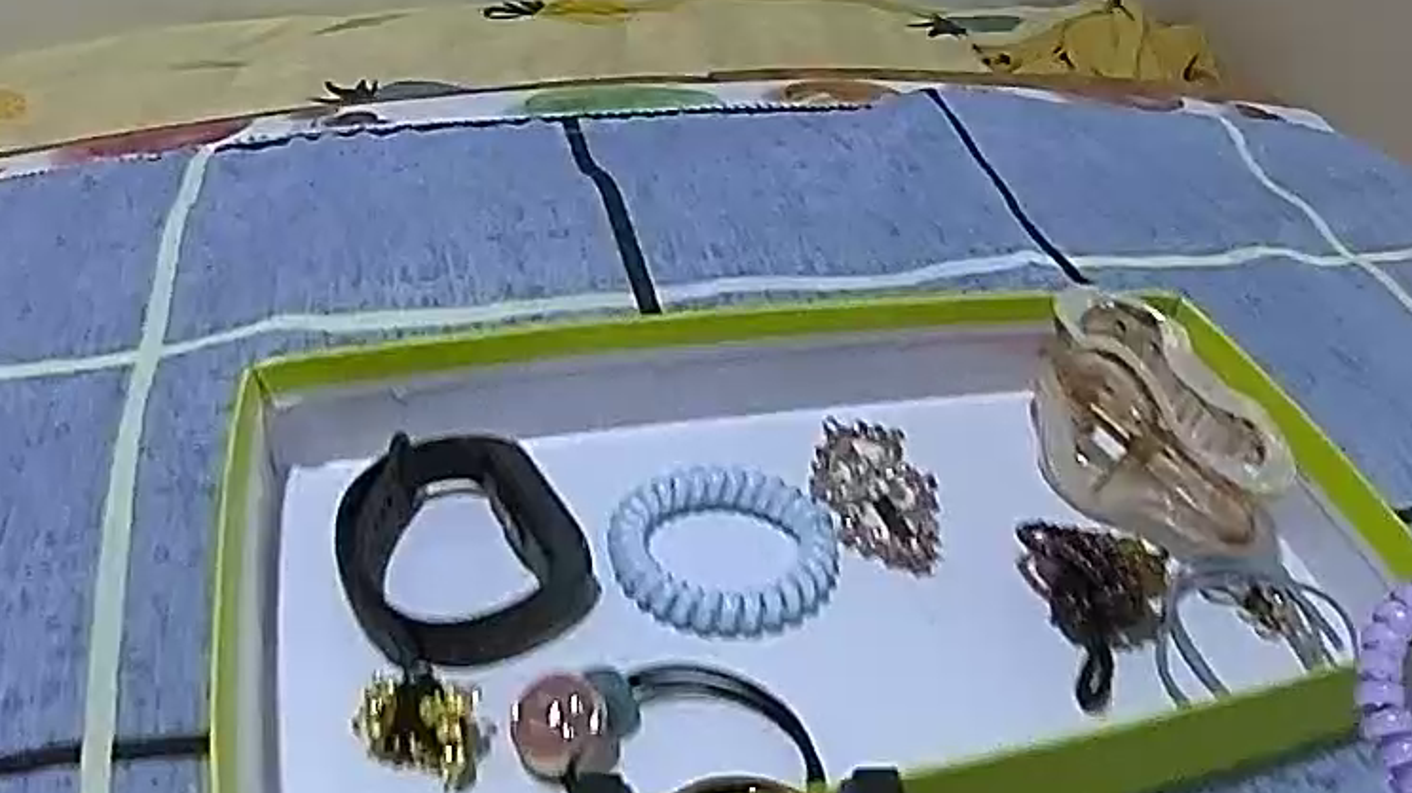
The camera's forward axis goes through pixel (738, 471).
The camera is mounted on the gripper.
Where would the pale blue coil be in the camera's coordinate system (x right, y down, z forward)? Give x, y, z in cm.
(-1.2, 2.2, 26.3)

